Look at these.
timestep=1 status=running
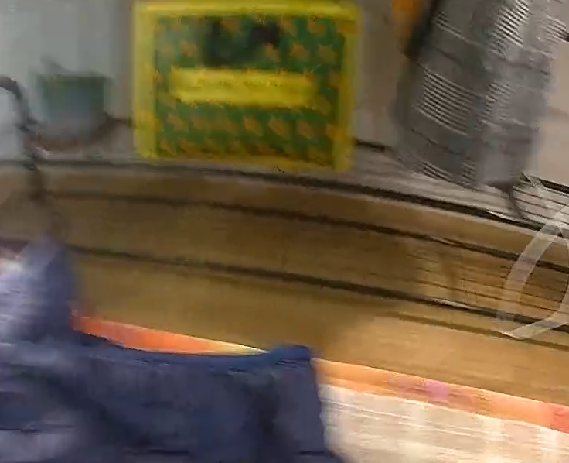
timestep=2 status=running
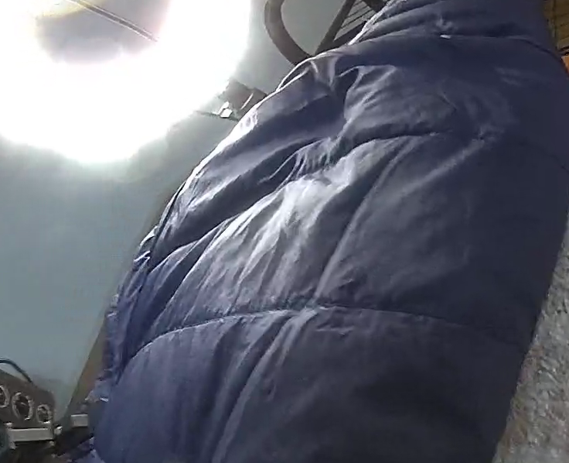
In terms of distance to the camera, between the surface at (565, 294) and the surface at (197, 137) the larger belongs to the surface at (197, 137).
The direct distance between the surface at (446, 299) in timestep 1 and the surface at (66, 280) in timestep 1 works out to 77.7 cm.
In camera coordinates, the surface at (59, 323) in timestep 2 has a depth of 226.1 cm.
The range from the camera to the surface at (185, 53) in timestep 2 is 43.6 cm.
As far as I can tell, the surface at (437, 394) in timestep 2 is 8.5 cm from the camera.
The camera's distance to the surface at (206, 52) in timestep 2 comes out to 43.3 cm.
